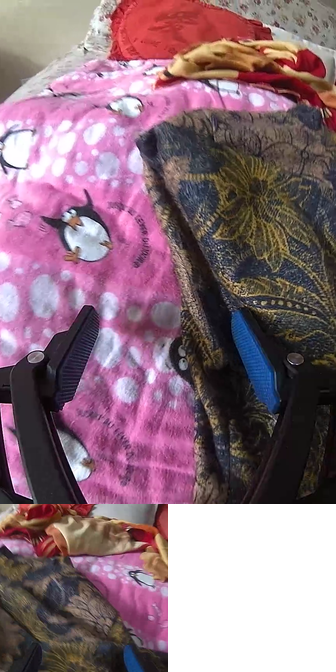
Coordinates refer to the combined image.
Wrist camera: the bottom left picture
The distance between the lens and point column 108, row 532 is 342 mm.
In terms of distance to the camera, between the blanket at column 155, row 598 and point column 9, row 620 the larger belongs to the blanket at column 155, row 598.
Point column 14, row 560 lies at roughly 280 mm from the camera.
The image puts the garment at column 38, row 603 at a depth of 204 mm.
